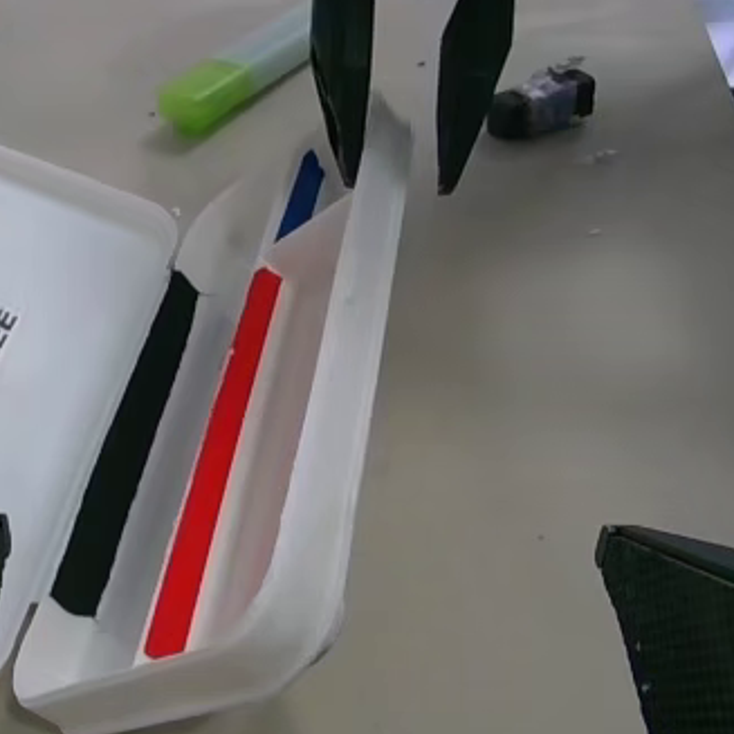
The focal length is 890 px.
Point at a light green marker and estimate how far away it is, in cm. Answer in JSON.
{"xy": [241, 68], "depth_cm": 38.3}
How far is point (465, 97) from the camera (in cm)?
23.6
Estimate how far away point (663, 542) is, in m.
0.091
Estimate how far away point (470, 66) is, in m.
0.236
